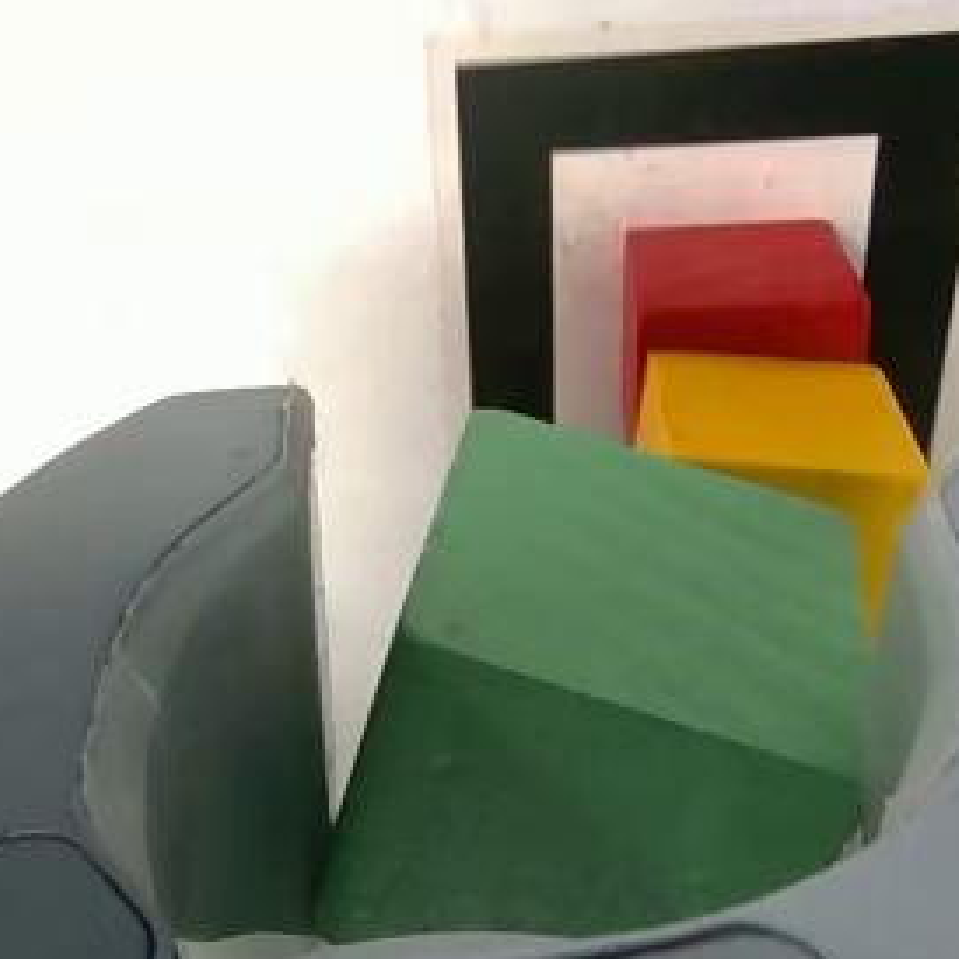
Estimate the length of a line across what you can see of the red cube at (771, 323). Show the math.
True span ≈ 4.2 cm
Endpoints: (623, 331), (868, 319)
Span in the image = sqrt((868 - 623)^2 + (331 - 319)^2) = 245 px
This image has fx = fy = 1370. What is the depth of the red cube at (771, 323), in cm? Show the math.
Depth = focal length * true span / span in the image = 1370 * 4.2 / 245 = 23.5 cm
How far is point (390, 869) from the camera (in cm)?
11.7
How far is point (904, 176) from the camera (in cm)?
26.3
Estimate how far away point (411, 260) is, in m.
0.29
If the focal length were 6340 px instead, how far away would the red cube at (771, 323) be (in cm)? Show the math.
Depth = focal length * true span / span in the image = 6340 * 4.2 / 245 = 108.7 cm
